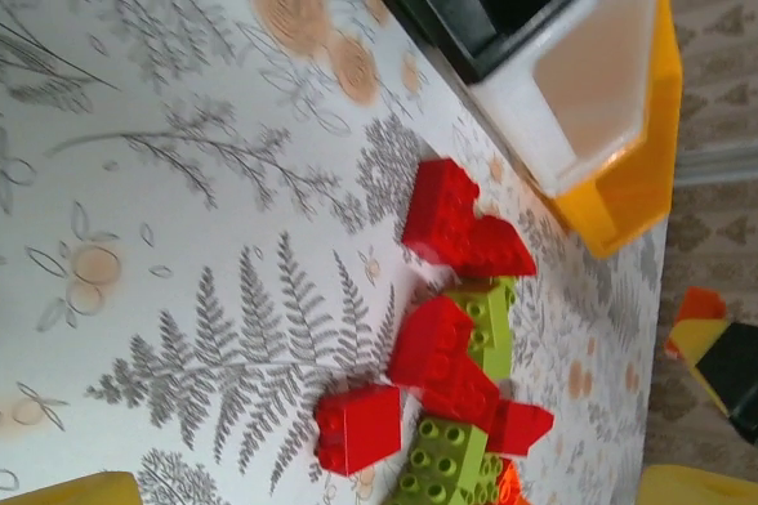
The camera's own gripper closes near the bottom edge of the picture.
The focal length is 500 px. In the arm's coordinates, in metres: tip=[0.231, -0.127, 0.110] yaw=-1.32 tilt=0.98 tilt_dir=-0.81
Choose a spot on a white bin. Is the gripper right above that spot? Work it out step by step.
White bin: at (594, 88)
Where the gripper would land: (135, 416)
Error right in the picture: about 0.288 m
Error up in the picture: about 0.173 m
Picture right, in the arm's axes = (cos(yaw), sin(yaw)) = (cos(-1.32), sin(-1.32)) = (0.248, -0.969)
Picture up, in the arm's axes = (-sin(yaw), cos(yaw)) = (0.969, 0.248)
Move = error right * picture right + error up * picture up = 0.288 * (0.248, -0.969) + 0.173 * (0.969, 0.248) = (0.239, -0.236) m
Target = tip + move = (0.231, -0.127) + (0.239, -0.236) = (0.470, -0.363) m
Distance to move = sqrt(0.239^2 + (-0.236)^2) = 0.336 m
Lined up (within 0.02 m)? 0.336 >= 0.02, so no
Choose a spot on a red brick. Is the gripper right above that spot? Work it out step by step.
Red brick: at (360, 429)
Where the gripper would land: (135, 416)
Error right in the picture: about 0.088 m
Error up in the picture: about -0.022 m
Picture right, in the arm's axes = (cos(yaw), sin(yaw)) = (cos(-1.32), sin(-1.32)) = (0.248, -0.969)
Picture up, in the arm's axes = (-sin(yaw), cos(yaw)) = (0.969, 0.248)
Move = error right * picture right + error up * picture up = 0.088 * (0.248, -0.969) + (-0.022) * (0.969, 0.248) = (0.001, -0.091) m
Target = tip + move = (0.231, -0.127) + (0.001, -0.091) = (0.232, -0.218) m
Distance to move = sqrt(0.001^2 + (-0.091)^2) = 0.091 m
Lined up (within 0.02 m)? 0.091 >= 0.02, so no
